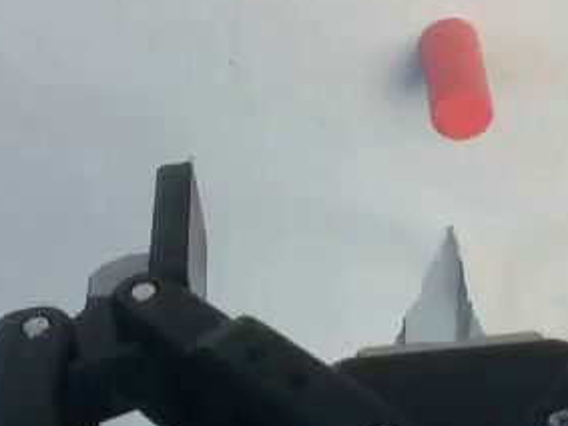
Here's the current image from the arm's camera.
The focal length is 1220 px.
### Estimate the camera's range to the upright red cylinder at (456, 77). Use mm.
~581 millimetres.

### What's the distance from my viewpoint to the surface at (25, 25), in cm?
~62.5 centimetres.

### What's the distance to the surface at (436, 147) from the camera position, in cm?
~67.0 centimetres.

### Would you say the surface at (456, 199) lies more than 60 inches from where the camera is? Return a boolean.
False

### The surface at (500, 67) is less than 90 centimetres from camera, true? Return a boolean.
True

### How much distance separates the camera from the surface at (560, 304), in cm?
~74.7 centimetres.

